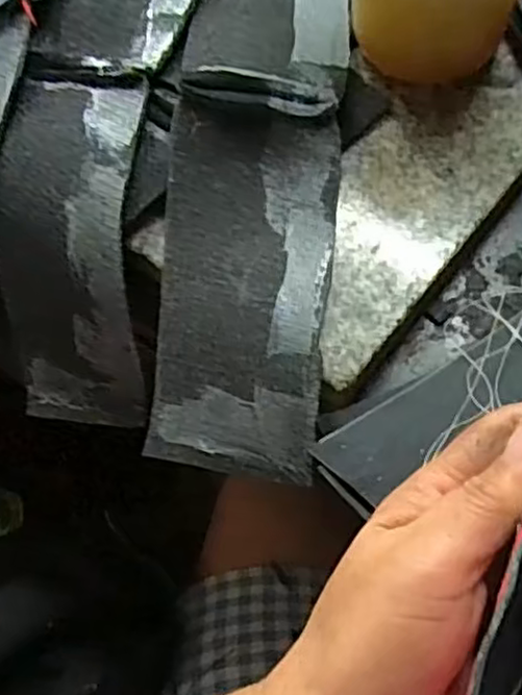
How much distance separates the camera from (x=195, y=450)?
29.4 centimetres

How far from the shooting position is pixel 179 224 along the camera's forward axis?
0.32m

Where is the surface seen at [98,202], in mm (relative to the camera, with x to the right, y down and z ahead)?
(-70, -62, 321)

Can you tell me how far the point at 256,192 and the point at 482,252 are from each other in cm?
10.9

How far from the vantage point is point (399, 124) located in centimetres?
34.7

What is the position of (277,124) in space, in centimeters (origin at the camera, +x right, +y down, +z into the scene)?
(0.8, -9.9, 32.9)

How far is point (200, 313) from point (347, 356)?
65 millimetres

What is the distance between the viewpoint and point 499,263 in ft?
1.08

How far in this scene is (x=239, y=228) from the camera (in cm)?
32.1

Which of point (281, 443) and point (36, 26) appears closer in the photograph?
point (281, 443)

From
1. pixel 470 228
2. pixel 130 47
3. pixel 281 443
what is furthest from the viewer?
pixel 130 47

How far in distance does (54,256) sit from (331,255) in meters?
0.12

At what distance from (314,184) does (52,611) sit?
278 millimetres

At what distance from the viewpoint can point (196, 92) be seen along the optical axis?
0.33 m

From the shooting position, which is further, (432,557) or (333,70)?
(333,70)

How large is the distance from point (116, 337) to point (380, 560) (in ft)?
0.58

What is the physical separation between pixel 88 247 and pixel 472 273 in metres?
0.17

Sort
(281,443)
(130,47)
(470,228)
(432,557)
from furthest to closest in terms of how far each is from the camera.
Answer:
(130,47)
(470,228)
(281,443)
(432,557)

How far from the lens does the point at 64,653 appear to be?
0.41 m

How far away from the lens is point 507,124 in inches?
13.46

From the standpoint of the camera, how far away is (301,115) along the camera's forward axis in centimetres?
32.7

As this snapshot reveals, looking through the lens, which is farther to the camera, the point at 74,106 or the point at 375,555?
the point at 74,106

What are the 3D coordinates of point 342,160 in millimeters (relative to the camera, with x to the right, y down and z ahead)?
(38, -86, 339)
